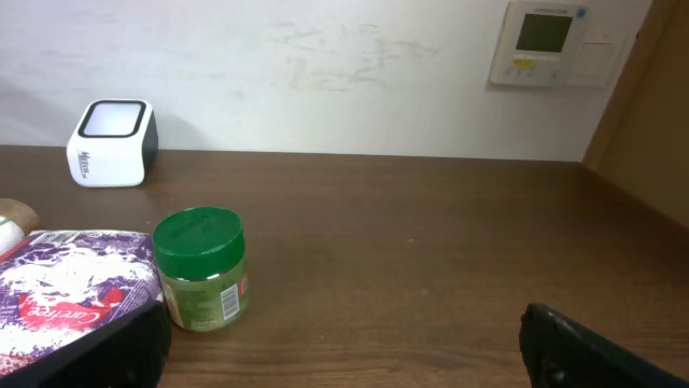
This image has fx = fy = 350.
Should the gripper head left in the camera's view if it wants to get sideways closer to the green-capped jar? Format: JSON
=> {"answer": "yes"}
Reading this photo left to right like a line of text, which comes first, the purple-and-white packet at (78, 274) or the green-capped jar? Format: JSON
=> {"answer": "the purple-and-white packet"}
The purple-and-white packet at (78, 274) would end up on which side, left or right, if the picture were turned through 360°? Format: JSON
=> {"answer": "left"}
